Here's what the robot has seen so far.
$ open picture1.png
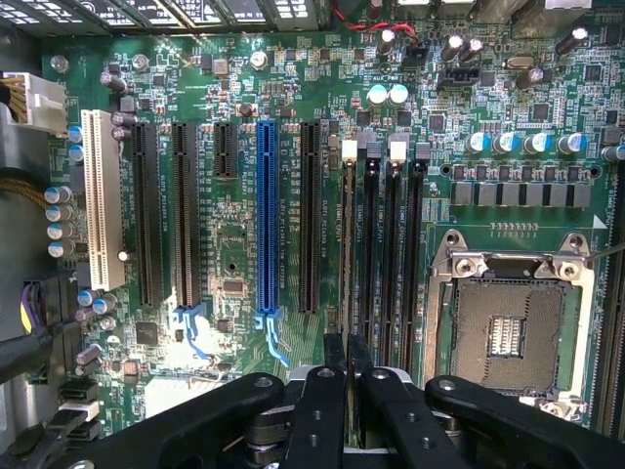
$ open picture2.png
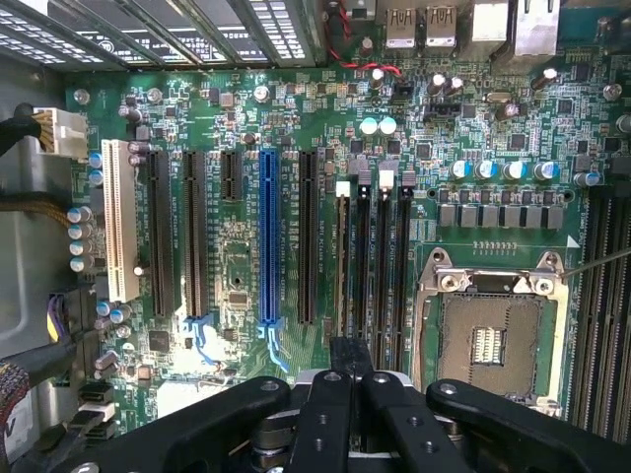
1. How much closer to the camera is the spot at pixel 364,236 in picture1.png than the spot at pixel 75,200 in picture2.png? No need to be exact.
3 cm
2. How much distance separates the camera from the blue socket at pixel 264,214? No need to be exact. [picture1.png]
18 cm
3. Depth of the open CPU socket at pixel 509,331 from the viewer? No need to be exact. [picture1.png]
18 cm
